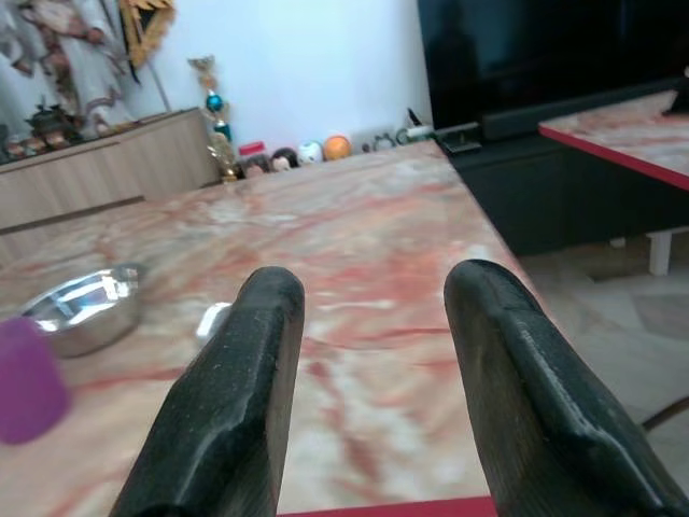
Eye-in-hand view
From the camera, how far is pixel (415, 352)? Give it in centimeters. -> 31.9 centimetres.
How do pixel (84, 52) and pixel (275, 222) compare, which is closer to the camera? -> Pixel (275, 222).
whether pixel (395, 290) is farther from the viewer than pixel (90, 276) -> Nope.
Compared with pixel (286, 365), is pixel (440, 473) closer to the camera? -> Nope.
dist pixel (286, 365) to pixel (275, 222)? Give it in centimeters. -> 61.6 centimetres.
